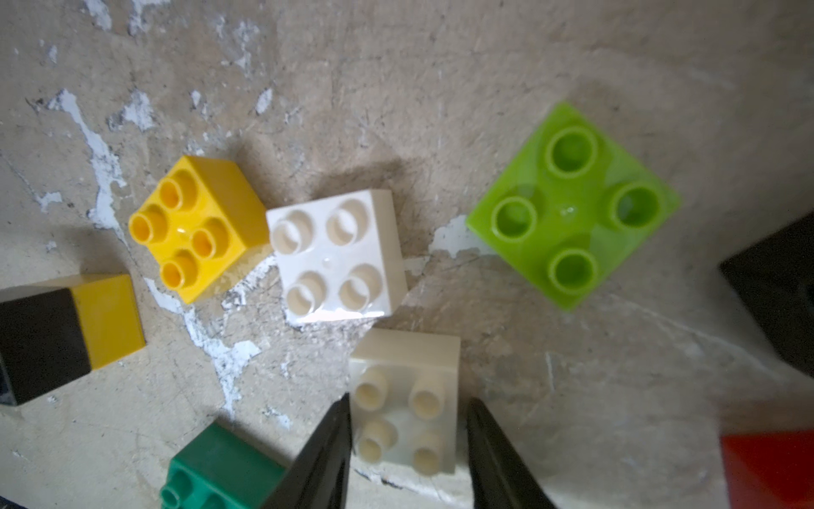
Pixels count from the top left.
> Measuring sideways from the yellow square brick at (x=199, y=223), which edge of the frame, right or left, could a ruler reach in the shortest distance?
Left
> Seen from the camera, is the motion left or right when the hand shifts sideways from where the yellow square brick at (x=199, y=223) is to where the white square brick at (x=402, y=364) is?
Right
